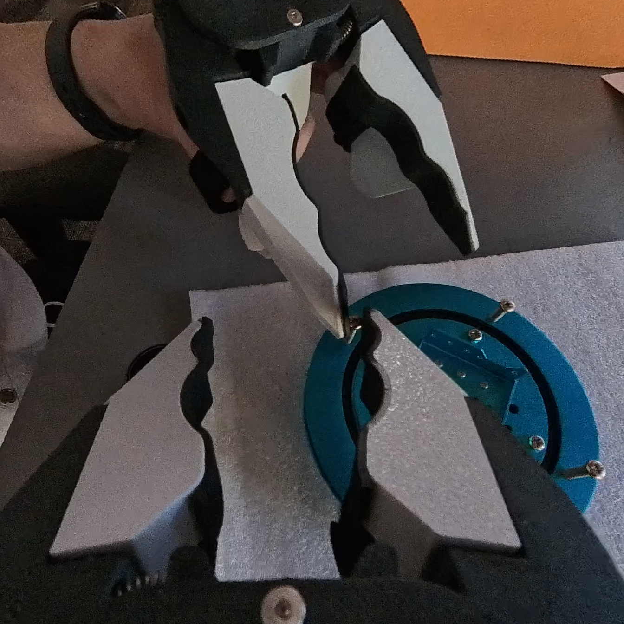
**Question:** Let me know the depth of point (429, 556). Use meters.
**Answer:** Approximately 0.060m.

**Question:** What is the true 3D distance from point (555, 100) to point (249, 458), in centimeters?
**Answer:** Approximately 36.4cm.

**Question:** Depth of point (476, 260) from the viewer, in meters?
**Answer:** Approximately 0.237m.

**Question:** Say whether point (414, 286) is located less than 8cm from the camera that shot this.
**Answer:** No.

